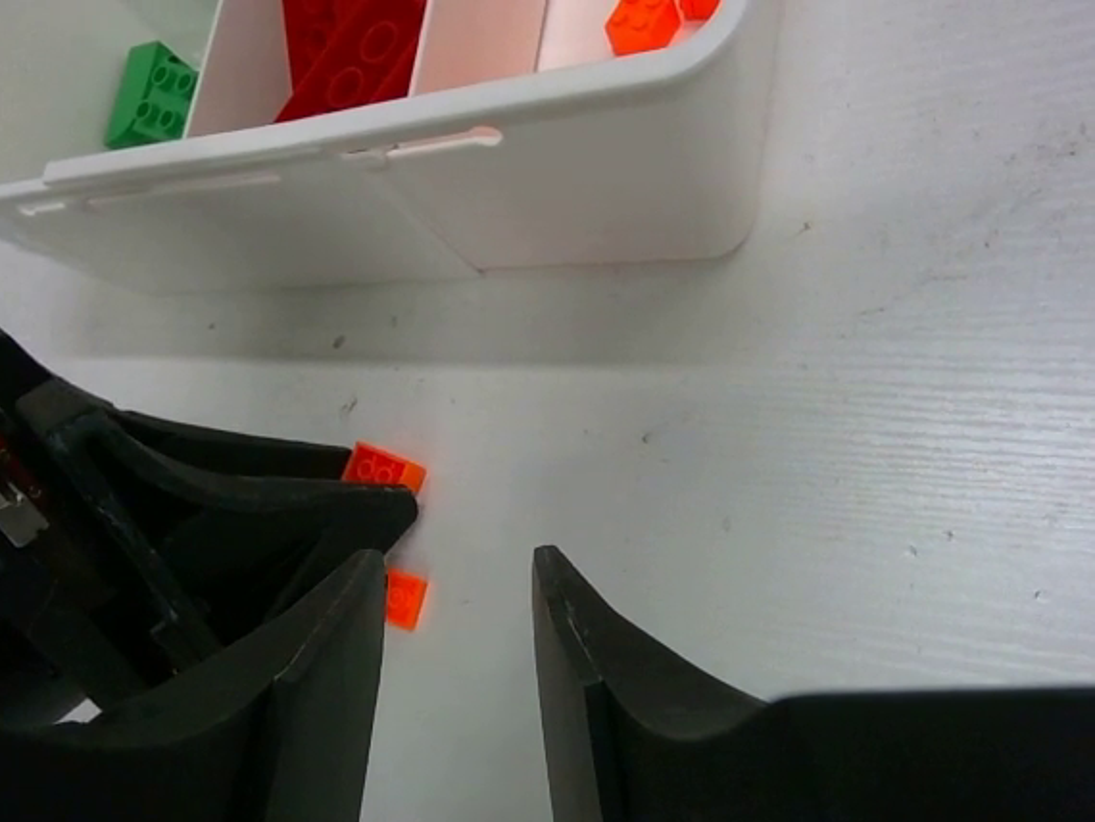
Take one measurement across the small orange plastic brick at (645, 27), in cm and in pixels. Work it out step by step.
True size ≈ 2.2 cm
Edges: (606, 27), (679, 27)
Size in the image = 679 − 606 = 73 px
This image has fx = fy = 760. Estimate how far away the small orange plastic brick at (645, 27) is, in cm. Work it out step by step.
Distance = focal length × true size / size in the image = 760 × 2.2 / 73 = 22.9 cm
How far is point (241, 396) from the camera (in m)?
0.298
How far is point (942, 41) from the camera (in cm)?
20.3
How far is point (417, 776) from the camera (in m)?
0.228
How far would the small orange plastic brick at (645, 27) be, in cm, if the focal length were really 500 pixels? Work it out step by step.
Distance = focal length × true size / size in the image = 500 × 2.2 / 73 = 15.1 cm
